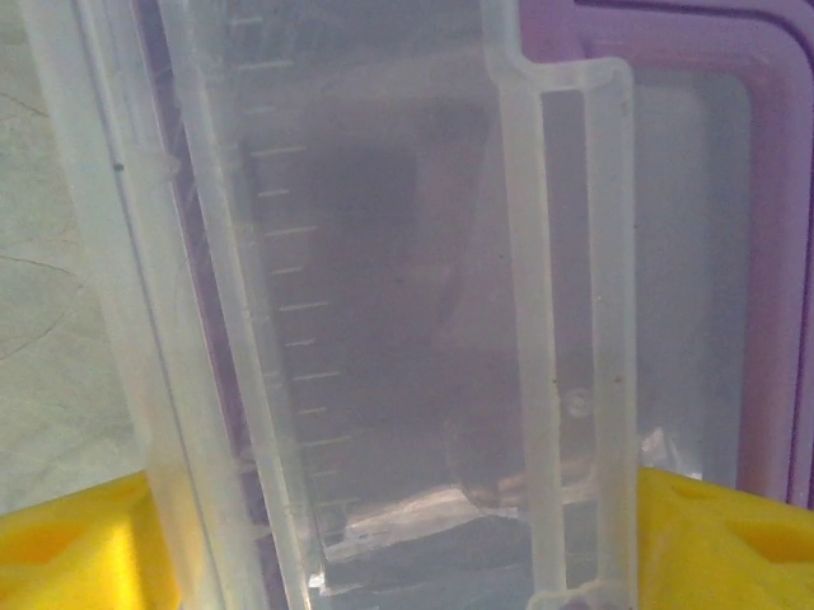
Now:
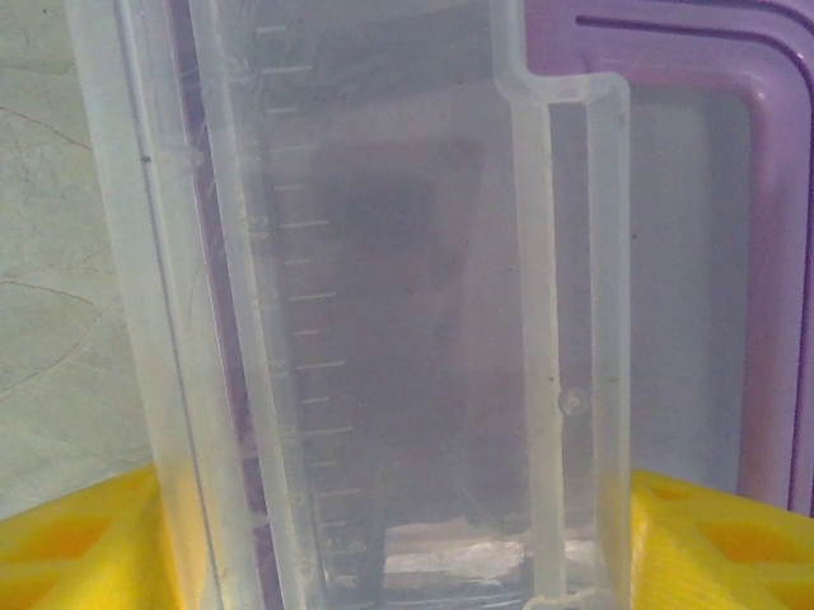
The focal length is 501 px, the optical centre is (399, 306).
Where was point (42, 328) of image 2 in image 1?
[30, 299]
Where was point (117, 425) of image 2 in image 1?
[107, 391]
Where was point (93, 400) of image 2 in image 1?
[83, 368]
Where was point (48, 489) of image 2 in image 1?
[50, 452]
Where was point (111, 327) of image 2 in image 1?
[93, 297]
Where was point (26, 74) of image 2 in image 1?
out of view
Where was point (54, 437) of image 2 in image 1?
[50, 403]
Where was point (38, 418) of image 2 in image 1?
[35, 385]
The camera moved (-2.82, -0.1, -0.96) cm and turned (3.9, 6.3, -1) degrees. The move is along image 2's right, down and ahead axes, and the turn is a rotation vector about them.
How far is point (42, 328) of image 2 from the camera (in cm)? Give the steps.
Same point in image 1: (30, 299)
Lens distortion: small
Corrected for the turn = (30, 299) rotated by (-3.9, -6.3, 1) degrees = (-63, 327)
Parallax in x = -63 - 42 = -105 px
Pixels from centre = -63 - 399 = -462 px
Depth = (focal length * move right - pixels from centre * move ahead) / parallax = (501 * (-2.82) - (-462) * (-0.96)) / (-105) = (-1412.82 - 443.52) / (-105) = -1856.34 / (-105) = 17.7 cm
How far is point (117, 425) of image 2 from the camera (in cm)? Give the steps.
Same point in image 1: (107, 391)
Lens distortion: small
Corrected for the turn = (107, 391) rotated by (-3.9, -6.3, 1) degrees = (21, 428)
Parallax in x = 21 - 117 = -96 px
Pixels from centre = 21 - 399 = -378 px
Depth = (focal length * move right - pixels from centre * move ahead) / parallax = (501 * (-2.82) - (-378) * (-0.96)) / (-96) = (-1412.82 - 362.88) / (-96) = -1775.7 / (-96) = 18.5 cm
